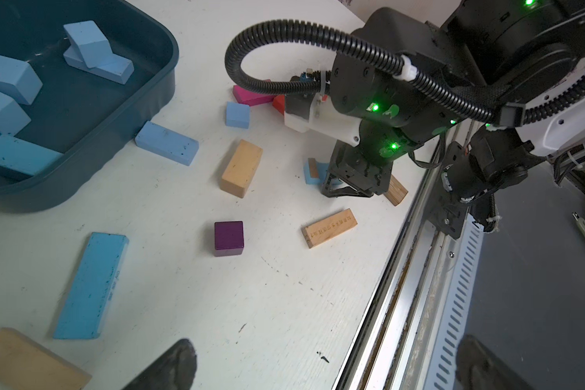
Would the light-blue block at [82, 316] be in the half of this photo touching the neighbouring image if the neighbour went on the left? Yes.
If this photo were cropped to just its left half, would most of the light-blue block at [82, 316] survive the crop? Yes.
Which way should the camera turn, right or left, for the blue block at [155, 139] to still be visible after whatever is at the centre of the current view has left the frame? Left.
